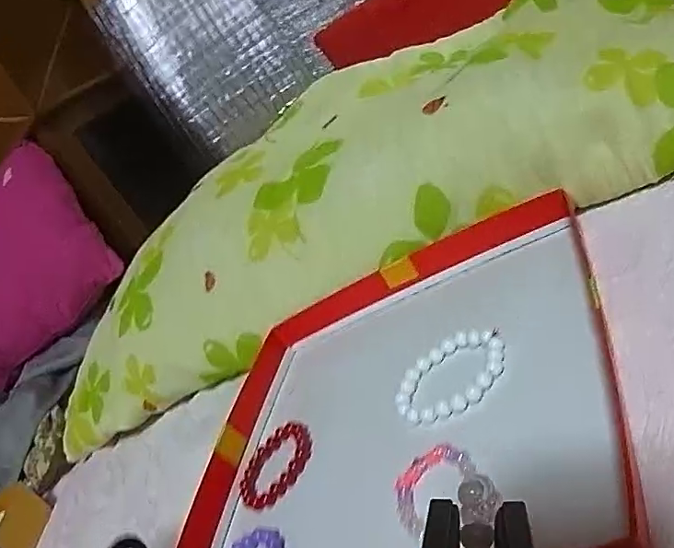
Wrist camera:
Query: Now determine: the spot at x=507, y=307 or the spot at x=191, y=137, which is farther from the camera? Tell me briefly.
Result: That's the spot at x=191, y=137.
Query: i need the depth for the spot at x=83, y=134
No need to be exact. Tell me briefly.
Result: Estimated at 102 cm.
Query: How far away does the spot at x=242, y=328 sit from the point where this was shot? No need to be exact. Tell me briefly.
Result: 50 cm from the camera.
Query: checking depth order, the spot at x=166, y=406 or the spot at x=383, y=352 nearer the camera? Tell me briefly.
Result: Pretty sure it's the spot at x=383, y=352.
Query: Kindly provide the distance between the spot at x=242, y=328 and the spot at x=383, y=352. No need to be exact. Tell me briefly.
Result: Just about 17 cm.
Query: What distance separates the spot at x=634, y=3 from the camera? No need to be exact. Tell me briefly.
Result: About 46 cm from the camera.
